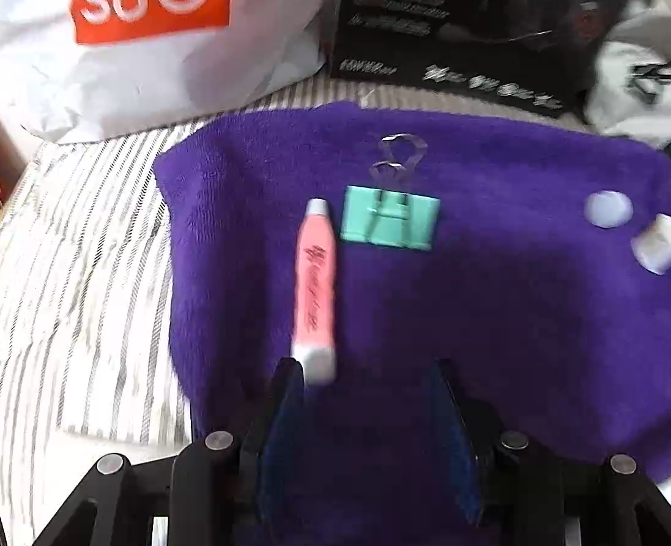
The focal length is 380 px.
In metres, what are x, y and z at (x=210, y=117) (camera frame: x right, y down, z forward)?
(-0.086, -0.104, 0.228)

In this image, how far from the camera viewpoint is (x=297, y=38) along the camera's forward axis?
0.710 feet

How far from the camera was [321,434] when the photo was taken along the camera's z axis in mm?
136

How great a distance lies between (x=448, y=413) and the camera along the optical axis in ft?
0.296

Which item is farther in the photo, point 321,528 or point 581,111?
point 581,111

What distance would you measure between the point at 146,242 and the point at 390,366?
138 mm

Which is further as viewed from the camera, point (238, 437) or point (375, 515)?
point (375, 515)

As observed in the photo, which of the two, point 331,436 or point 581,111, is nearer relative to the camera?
point 331,436

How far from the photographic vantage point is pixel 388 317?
0.164 metres

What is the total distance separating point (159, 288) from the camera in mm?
168

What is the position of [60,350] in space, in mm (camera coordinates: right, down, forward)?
(-138, 38, 147)

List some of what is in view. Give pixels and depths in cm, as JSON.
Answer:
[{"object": "pink tube", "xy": [315, 292], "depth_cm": 15.5}, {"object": "teal clip", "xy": [391, 218], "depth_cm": 17.4}]

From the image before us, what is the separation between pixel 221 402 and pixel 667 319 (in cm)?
26.3

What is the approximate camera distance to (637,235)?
0.206 m

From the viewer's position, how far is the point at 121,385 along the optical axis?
0.144m

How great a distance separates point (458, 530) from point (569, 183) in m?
0.223

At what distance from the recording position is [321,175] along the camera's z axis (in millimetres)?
190

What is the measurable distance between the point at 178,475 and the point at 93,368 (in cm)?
11.6
